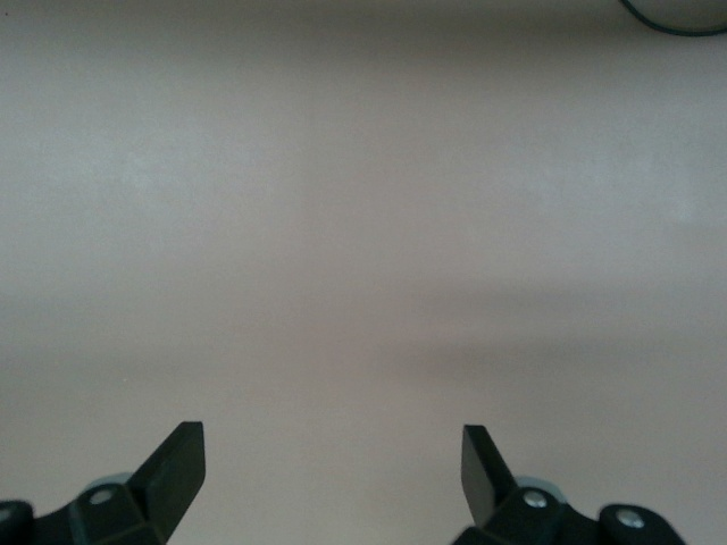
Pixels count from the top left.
So is pixel (474, 299) further from the camera than 100 centimetres, would you say?
a) No
b) Yes
a
checking depth order, pixel (159, 277) or pixel (116, 502) nearer the camera?
a) pixel (159, 277)
b) pixel (116, 502)
b
Say the depth of pixel (289, 474).
a) 58 centimetres
b) 6 centimetres
c) 27 centimetres
d) 12 centimetres
a
What's the distance to pixel (632, 427) from the camera position?
a) 8 centimetres
b) 30 centimetres
c) 59 centimetres
d) 15 centimetres
c
Tell me if pixel (165, 295) is beyond 28 centimetres from the camera.
a) No
b) Yes
b
